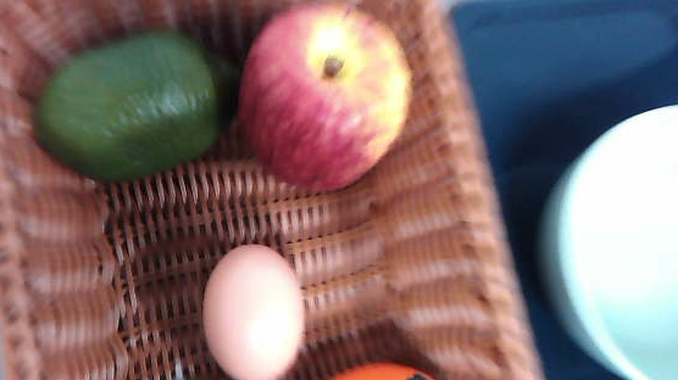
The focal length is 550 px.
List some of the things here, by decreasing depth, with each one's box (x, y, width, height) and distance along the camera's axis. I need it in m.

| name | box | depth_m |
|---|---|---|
| green avocado | [35, 32, 202, 149] | 0.217 |
| red apple | [239, 5, 172, 185] | 0.210 |

